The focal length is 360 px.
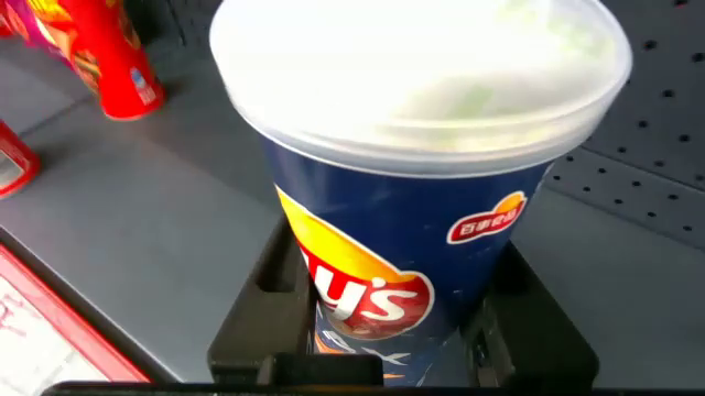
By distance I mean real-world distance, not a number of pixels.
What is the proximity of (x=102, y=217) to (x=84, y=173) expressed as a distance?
0.214 ft

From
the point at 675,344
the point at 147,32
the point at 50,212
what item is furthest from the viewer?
the point at 147,32

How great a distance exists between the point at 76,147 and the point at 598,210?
0.50m

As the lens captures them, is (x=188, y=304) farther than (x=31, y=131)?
No

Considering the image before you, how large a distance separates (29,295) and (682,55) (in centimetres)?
48.0

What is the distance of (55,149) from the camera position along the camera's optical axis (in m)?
0.35

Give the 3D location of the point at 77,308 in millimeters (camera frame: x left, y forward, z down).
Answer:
(200, 260, 76)

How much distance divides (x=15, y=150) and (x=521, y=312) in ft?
1.36

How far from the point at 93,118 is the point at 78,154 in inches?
2.24

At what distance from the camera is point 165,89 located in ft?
1.37

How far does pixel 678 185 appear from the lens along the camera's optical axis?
27.4 centimetres

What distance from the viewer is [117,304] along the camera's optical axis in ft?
0.83

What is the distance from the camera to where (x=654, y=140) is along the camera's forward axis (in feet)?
0.86

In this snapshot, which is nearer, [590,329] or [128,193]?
[590,329]

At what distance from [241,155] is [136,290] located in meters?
0.15

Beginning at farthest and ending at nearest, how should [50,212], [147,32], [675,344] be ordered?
[147,32]
[50,212]
[675,344]

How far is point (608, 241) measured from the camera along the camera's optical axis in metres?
0.30

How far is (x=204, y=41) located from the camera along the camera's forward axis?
1.509ft

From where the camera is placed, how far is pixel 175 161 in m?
0.35

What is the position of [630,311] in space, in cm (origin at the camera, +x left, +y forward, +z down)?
(-19.9, 26.0, 7.8)

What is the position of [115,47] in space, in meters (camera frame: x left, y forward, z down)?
(0.218, 0.326, -0.142)

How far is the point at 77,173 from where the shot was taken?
33.5 centimetres

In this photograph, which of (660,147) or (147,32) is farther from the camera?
(147,32)
